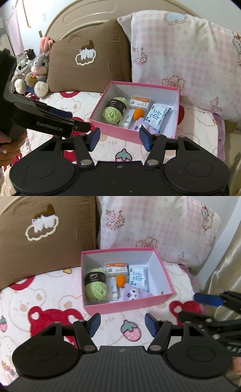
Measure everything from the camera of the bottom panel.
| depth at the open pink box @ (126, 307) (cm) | 37.0 |
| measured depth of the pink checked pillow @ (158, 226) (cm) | 36.2 |
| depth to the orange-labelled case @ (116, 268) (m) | 0.449 |
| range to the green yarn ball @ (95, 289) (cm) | 35.2 |
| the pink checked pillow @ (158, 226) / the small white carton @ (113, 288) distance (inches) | 11.8 |
